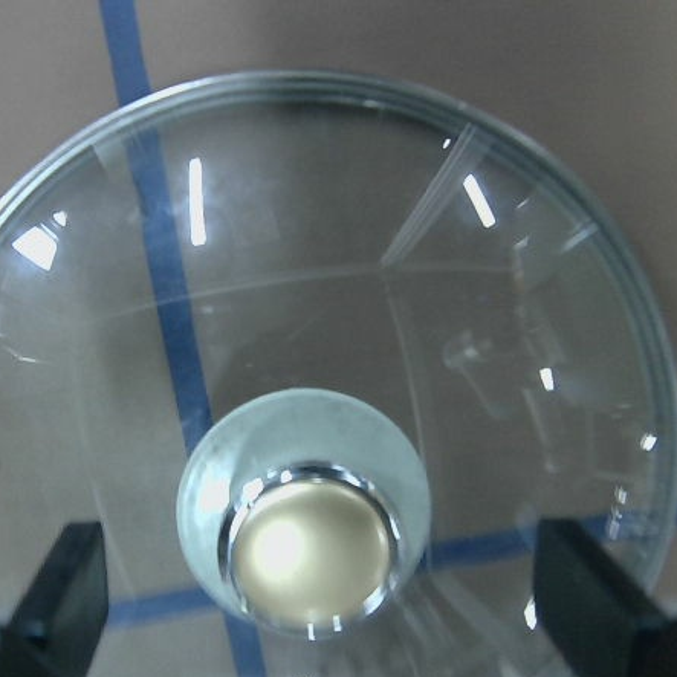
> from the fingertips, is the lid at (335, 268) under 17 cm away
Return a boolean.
True
